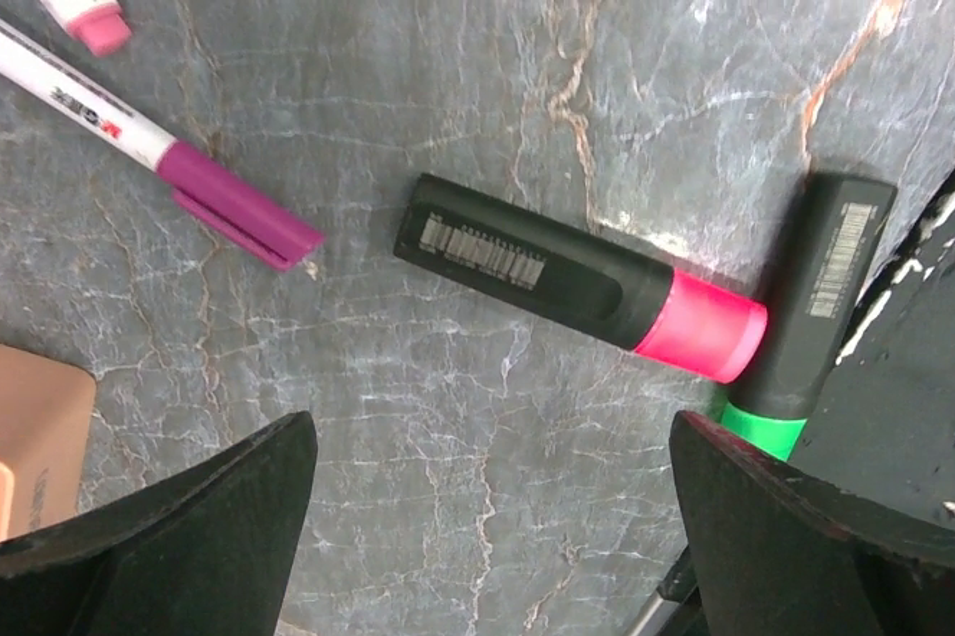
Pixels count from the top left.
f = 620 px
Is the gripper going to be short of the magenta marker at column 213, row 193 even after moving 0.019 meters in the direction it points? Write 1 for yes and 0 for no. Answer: 1
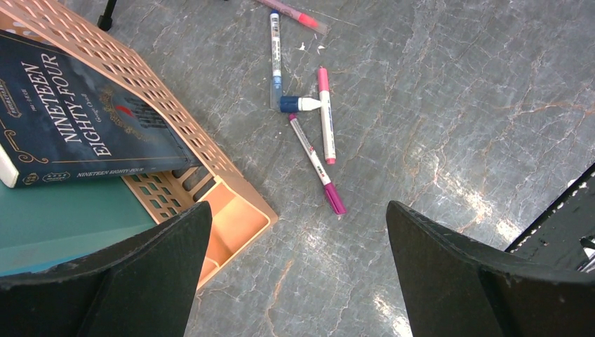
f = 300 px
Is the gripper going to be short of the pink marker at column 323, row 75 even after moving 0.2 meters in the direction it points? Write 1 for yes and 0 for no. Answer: 1
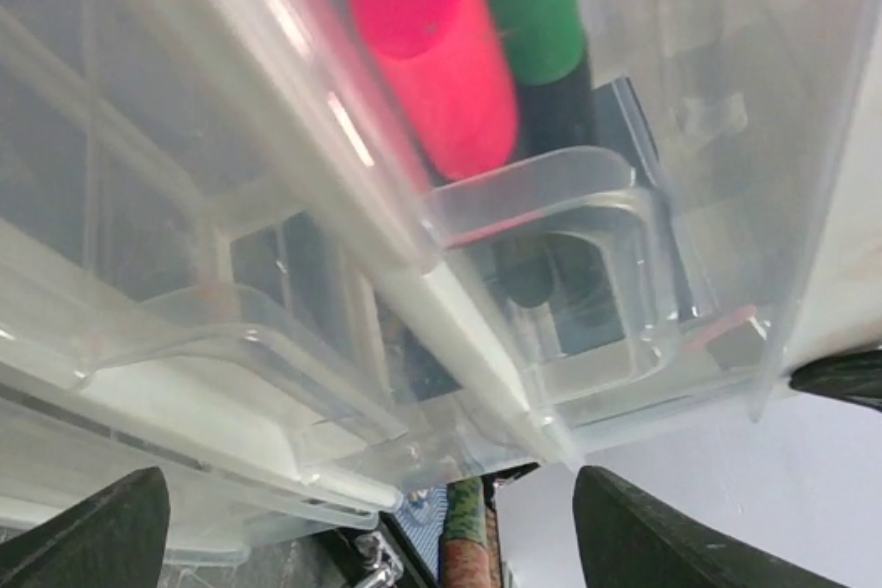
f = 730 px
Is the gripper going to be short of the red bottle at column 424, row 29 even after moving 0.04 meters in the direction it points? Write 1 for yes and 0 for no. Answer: 0
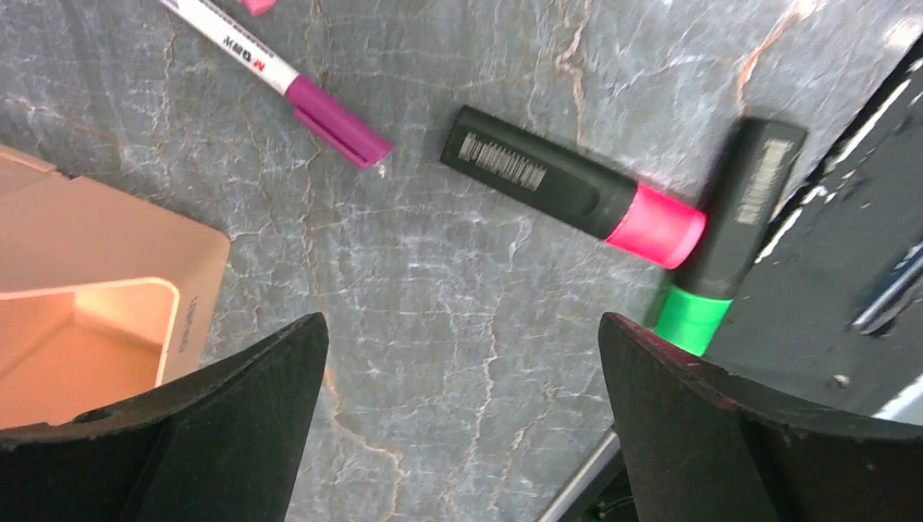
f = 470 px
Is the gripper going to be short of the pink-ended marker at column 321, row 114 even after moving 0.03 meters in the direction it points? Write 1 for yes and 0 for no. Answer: 1
